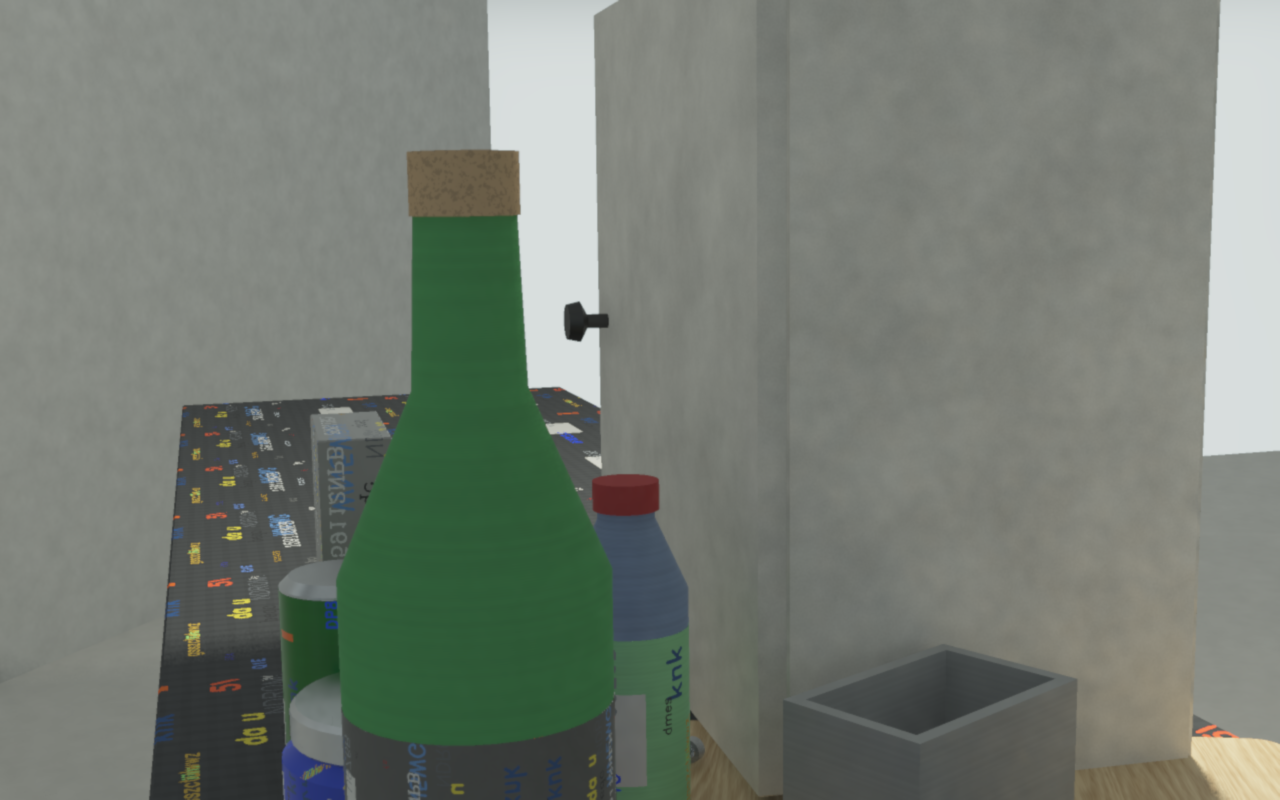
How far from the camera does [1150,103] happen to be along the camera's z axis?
705 millimetres

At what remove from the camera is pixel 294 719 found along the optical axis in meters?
0.533

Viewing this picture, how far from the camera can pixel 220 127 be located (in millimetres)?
4071

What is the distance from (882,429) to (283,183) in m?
3.899

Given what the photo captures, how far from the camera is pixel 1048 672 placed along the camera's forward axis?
669 mm

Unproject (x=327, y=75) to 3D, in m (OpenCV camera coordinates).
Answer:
(-0.960, -0.997, 4.558)

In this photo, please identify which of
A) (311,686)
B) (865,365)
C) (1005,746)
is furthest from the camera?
(865,365)

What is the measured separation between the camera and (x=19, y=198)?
3.387 meters

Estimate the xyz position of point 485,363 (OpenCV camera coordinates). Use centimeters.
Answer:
(-4.1, -1.0, 38.9)

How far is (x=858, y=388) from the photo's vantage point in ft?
2.264

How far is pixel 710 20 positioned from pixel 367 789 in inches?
18.01

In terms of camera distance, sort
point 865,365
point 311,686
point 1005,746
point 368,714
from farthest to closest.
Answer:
point 865,365 > point 1005,746 > point 311,686 > point 368,714

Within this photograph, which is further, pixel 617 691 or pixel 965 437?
pixel 965 437

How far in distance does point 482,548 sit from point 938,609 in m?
0.388

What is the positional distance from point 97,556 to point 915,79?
337.9 centimetres

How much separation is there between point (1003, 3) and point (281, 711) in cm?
54.2

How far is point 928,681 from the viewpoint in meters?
0.696

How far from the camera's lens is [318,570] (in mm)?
624

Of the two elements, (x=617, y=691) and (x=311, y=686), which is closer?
(x=311, y=686)

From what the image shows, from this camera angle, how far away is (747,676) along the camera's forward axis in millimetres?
718

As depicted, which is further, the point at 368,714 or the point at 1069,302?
the point at 1069,302

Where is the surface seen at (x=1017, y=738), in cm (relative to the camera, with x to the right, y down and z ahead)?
(16.1, 14.4, 63.1)

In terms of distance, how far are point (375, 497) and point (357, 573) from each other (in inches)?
0.82
